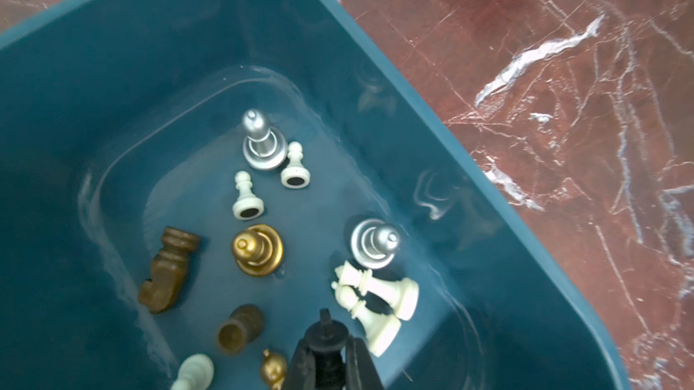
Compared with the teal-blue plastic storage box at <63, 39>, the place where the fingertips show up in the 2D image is lower.
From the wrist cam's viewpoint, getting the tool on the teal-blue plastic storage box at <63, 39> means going up.
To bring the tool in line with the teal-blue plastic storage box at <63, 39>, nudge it left.
